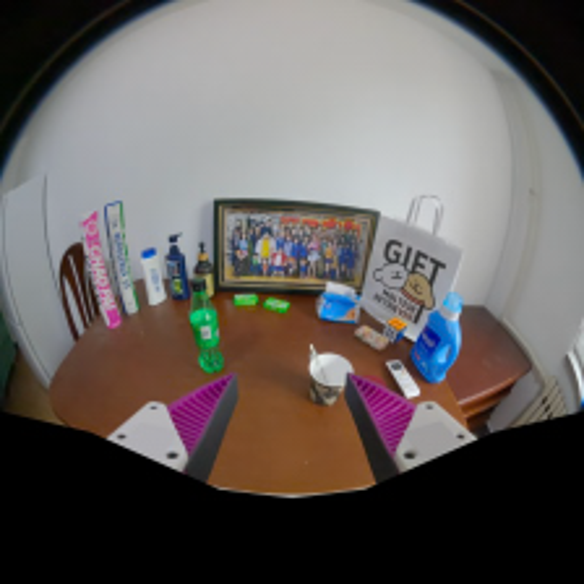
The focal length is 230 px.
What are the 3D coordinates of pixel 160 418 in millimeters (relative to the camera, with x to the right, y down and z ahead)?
(-62, 60, 81)

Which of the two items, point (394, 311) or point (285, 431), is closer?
point (285, 431)

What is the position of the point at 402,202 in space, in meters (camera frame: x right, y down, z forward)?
(0.466, -0.376, 0.830)

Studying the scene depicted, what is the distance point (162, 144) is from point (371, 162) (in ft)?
2.736

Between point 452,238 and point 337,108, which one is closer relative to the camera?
point 337,108

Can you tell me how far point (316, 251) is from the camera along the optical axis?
847 millimetres

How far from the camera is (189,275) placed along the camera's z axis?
3.074ft

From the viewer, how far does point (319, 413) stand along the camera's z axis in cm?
44.9

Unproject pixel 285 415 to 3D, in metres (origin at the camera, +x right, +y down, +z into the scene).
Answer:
(-0.015, 0.268, 0.438)

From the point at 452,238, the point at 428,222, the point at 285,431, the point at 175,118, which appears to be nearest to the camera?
the point at 285,431

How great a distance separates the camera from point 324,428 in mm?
413

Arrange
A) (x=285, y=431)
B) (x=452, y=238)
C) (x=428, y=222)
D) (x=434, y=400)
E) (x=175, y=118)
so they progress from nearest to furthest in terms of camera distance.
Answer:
1. (x=285, y=431)
2. (x=434, y=400)
3. (x=175, y=118)
4. (x=428, y=222)
5. (x=452, y=238)

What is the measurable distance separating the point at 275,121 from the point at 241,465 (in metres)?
1.006

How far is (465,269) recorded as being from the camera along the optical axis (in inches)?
38.84

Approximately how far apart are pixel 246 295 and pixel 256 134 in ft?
1.996

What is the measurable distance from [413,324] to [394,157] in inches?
25.68

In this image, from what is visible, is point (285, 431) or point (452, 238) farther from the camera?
point (452, 238)

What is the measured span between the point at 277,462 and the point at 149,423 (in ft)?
1.225

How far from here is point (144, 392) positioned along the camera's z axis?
42.3 centimetres

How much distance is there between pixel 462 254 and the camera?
1.570 ft

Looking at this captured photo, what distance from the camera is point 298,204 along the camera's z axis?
2.522 ft

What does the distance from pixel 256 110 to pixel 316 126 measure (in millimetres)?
233

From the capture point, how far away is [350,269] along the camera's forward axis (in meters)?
0.883
